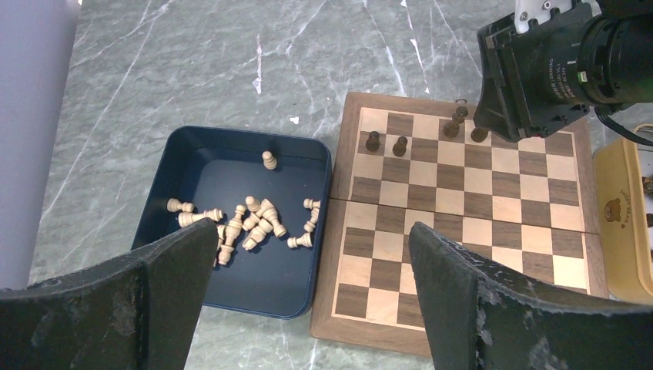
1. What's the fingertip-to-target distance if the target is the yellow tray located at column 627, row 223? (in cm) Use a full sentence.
Measured at the fingertips, my distance to the yellow tray located at column 627, row 223 is 36.7 cm.
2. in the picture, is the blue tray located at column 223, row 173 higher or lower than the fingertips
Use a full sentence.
The blue tray located at column 223, row 173 is higher in the picture.
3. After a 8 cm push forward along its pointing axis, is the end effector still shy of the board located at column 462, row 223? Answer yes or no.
yes
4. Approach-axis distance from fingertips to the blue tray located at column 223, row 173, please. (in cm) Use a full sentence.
Looking down the gripper's axis, the fingertips are behind the blue tray located at column 223, row 173 by 19.1 cm.
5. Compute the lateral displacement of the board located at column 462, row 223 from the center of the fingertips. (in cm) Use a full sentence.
Laterally, the board located at column 462, row 223 lies away from the gripper tips by 15.1 cm to the right.
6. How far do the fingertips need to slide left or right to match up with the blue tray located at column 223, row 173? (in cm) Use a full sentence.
The left-right offset of the blue tray located at column 223, row 173 with respect to the end effector is 12.2 cm to the left.
